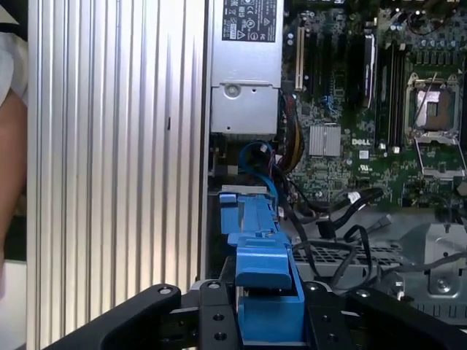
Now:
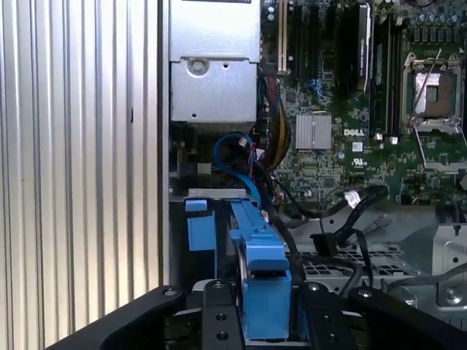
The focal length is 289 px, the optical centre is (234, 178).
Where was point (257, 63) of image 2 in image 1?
[279, 88]
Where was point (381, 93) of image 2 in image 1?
[385, 109]
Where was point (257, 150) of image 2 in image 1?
[276, 156]
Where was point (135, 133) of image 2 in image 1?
[171, 139]
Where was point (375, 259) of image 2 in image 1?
[377, 253]
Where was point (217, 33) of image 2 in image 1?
[248, 65]
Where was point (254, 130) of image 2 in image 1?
[273, 139]
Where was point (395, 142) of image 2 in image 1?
[397, 151]
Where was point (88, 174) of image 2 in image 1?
[131, 173]
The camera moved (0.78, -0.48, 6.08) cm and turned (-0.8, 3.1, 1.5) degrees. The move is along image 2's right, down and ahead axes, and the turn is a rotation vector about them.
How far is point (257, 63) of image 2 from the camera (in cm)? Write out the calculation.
Same point in image 1: (279, 88)
Lens distortion: small
Corrected for the turn = (279, 88) rotated by (0.8, -3.1, -1.5) degrees = (261, 83)
Disparity in y = 83 - 63 = 20 px
Pixels from centre = 83 - 178 = -95 px
Depth = (focal length * move down - pixels from centre * move ahead) / disparity = (289 * (-0.48) - (-95) * 6.08) / 20 = (-138.72 - (-577.6)) / 20 = 438.88 / 20 = 21.9 cm
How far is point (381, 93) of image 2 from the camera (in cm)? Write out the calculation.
Same point in image 1: (385, 109)
Lens distortion: small
Corrected for the turn = (385, 109) rotated by (0.8, -3.1, -1.5) degrees = (364, 103)
Disparity in x = 364 - 381 = -17 px
Pixels from centre = 364 - 234 = 130 px
Depth = (focal length * move right - pixels from centre * move ahead) / disparity = (289 * 0.78 - 130 * 6.08) / (-17) = (225.42 - 790.4) / (-17) = -564.98 / (-17) = 33.2 cm
